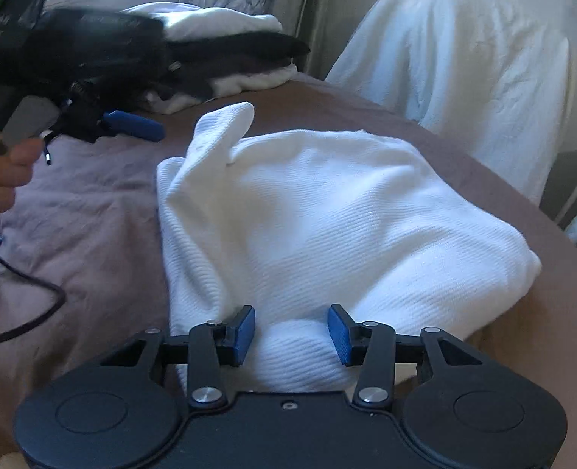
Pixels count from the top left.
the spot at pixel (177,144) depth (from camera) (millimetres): 331
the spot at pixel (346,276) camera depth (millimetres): 145
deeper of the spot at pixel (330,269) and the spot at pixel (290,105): spot at pixel (290,105)
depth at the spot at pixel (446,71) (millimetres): 656
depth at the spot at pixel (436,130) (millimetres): 745
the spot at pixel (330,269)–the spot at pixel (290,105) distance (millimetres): 445
